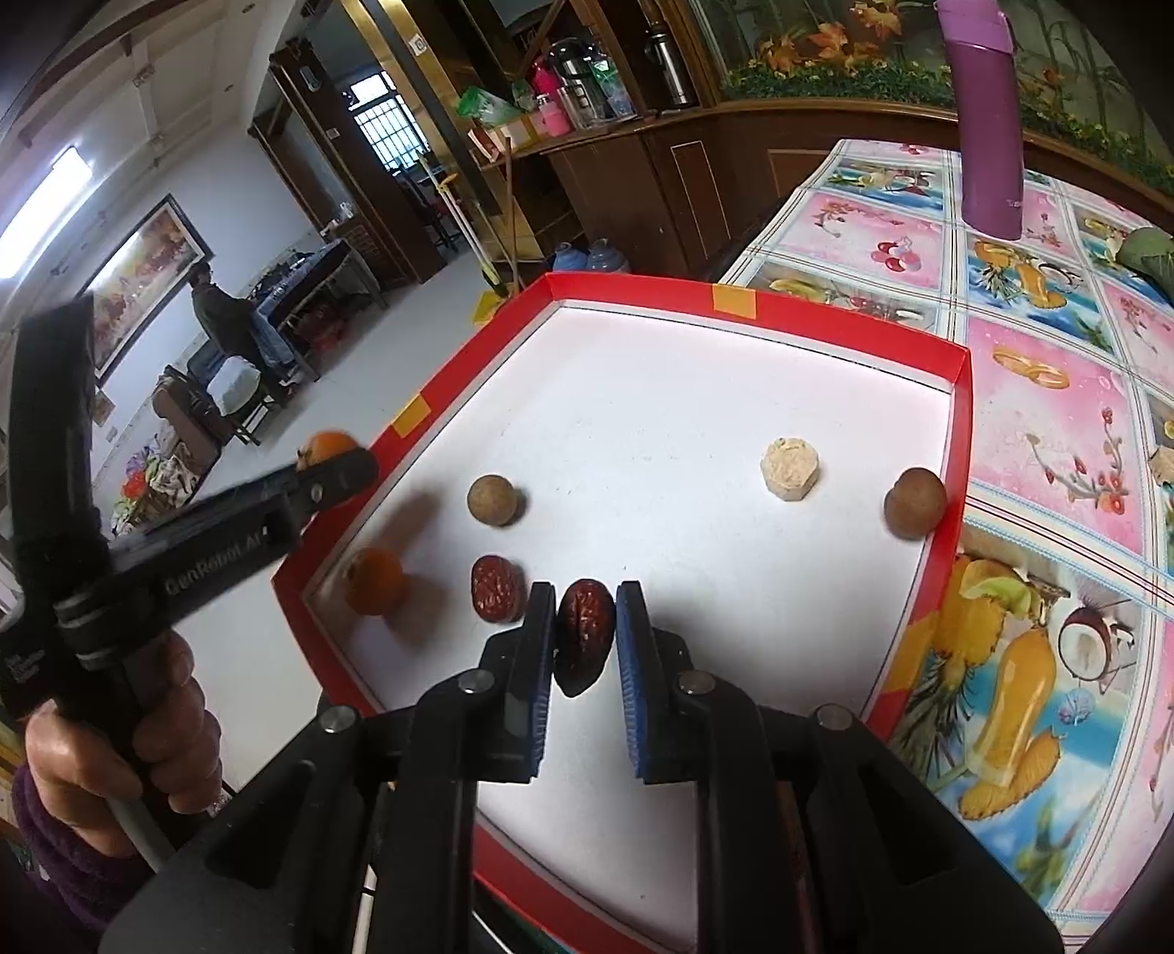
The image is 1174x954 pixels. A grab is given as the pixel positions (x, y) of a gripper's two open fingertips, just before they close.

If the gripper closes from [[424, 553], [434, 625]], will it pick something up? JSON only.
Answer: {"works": false, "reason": "misses"}

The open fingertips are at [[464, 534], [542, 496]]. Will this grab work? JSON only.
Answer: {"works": true}

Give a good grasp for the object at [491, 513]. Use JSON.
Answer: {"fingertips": [[449, 500], [561, 527]]}

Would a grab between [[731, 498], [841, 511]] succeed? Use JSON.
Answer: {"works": false, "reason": "slips"}

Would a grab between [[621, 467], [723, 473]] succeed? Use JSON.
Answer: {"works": false, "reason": "misses"}

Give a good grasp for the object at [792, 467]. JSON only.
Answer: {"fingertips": [[734, 473], [842, 482]]}

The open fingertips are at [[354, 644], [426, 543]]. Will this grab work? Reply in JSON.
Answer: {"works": true}

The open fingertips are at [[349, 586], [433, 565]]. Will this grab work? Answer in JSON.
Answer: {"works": true}

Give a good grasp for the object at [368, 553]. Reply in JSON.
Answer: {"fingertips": [[349, 619], [424, 561]]}

